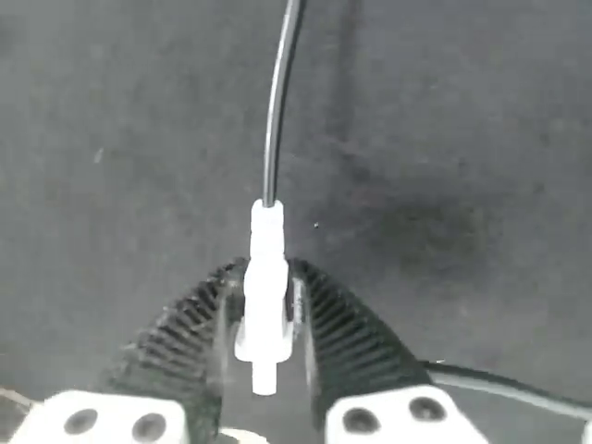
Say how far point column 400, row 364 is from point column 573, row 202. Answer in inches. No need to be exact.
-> 3 inches
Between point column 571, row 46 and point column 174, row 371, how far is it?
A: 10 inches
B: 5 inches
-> B
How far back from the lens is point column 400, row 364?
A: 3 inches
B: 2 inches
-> A
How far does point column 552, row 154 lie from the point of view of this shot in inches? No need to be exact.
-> 5 inches
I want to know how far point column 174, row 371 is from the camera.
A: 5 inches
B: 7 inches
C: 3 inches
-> C
